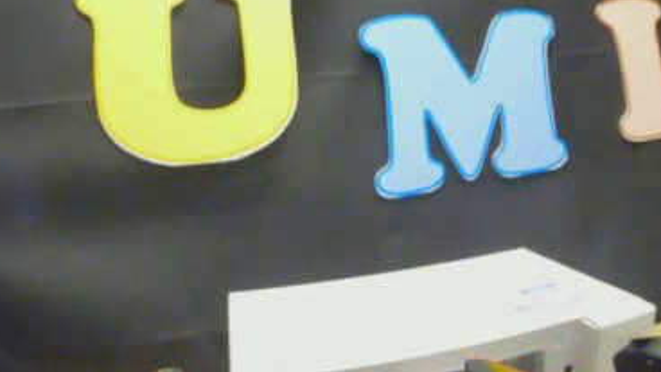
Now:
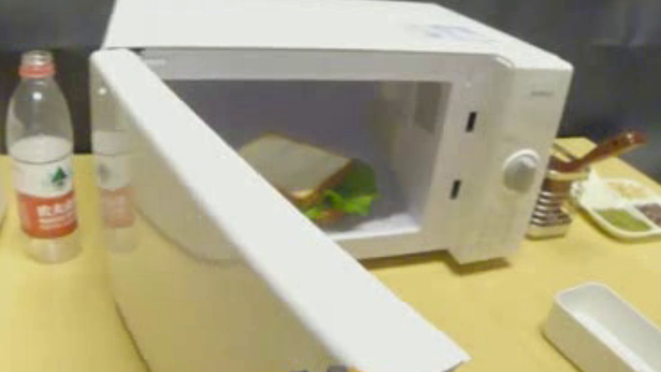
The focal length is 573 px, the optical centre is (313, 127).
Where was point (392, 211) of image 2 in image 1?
out of view
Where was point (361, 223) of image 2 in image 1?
out of view
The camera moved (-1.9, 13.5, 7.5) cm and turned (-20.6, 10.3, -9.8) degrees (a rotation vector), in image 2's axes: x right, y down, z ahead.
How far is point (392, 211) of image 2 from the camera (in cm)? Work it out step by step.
In image 1: out of view, so can't triangulate
Depth ≈ 65.8 cm
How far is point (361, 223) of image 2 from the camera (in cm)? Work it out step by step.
In image 1: out of view, so can't triangulate
Depth ≈ 63.4 cm
